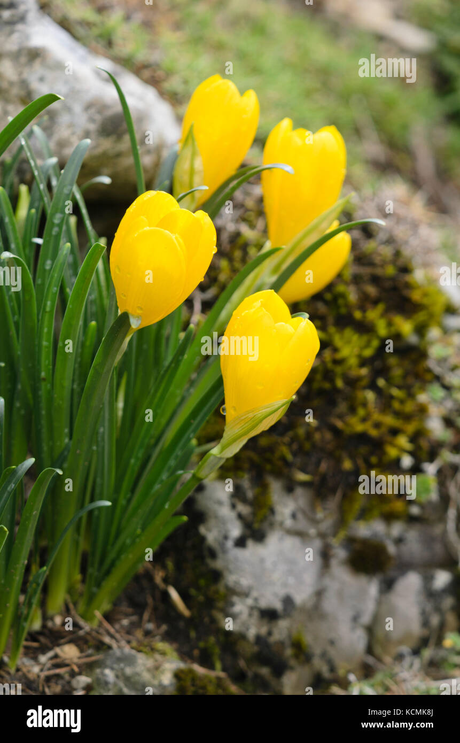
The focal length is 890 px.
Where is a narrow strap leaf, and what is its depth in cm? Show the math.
Pixel: (70, 352)
Opposite edges: (54, 455), (93, 245)
Span in pixels = sqrt((93 - 54)^2 + (455 - 245)^2) = 214 px
Real span: about 7.5 cm
Depth = focal length * real span / span in pixels = 890 * 7.5 / 214 = 31.2 cm
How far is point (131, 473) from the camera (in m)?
0.346
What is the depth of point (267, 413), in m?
0.289
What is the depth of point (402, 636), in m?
0.444
